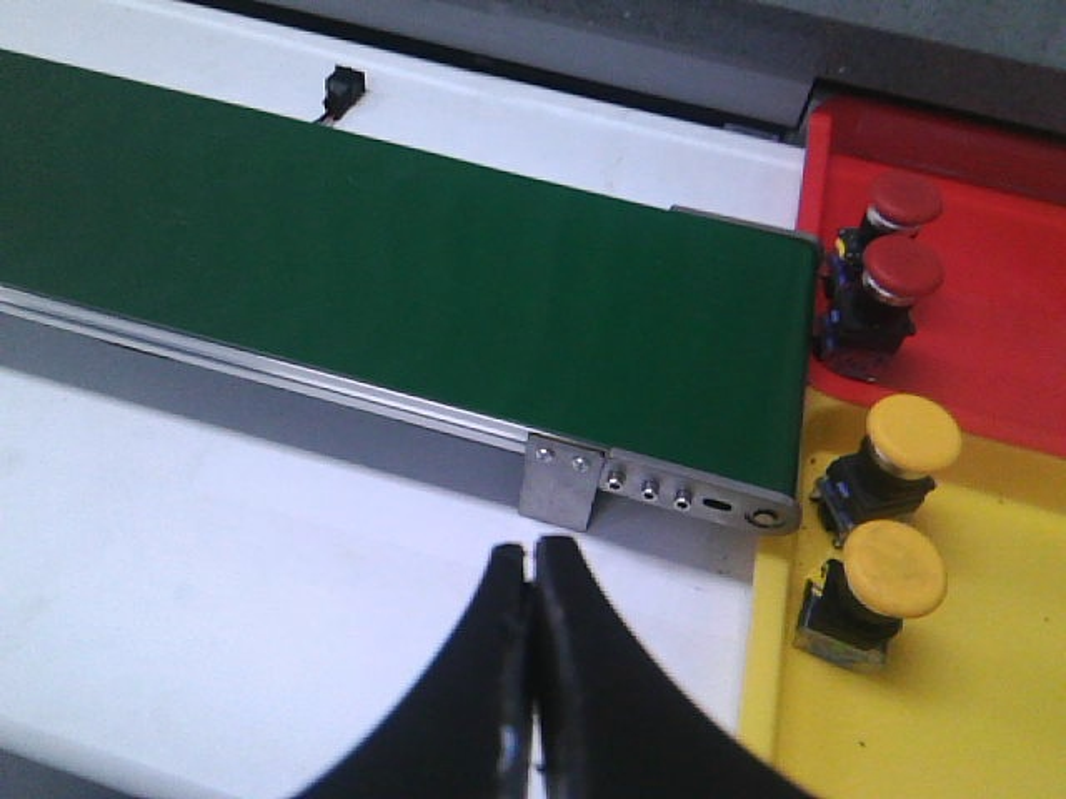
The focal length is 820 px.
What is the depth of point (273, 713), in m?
0.33
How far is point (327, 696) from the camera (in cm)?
33.6
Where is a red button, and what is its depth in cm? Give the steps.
Pixel: (905, 198)
Edge pixels: (873, 183), (938, 216)
Apparent size = √((938 - 873)² + (216 - 183)²) = 73 px
Actual size ≈ 3.6 cm
Distance = focal length · actual size / apparent size = 820 · 3.6 / 73 = 40.4 cm
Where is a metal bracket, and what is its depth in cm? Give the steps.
Pixel: (560, 481)
Edge pixels: (525, 474), (595, 491)
Apparent size = √((595 - 525)² + (491 - 474)²) = 72 px
Actual size ≈ 3.1 cm
Distance = focal length · actual size / apparent size = 820 · 3.1 / 72 = 35.3 cm
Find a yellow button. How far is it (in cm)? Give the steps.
Pixel: (893, 566)
Edge pixels: (845, 569), (945, 569)
Apparent size = 945 - 845 = 100 px
Actual size ≈ 3.6 cm
Distance = focal length · actual size / apparent size = 820 · 3.6 / 100 = 29.5 cm
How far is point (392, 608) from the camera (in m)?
0.36
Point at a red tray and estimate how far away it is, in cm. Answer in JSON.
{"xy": [986, 353], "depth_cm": 46.2}
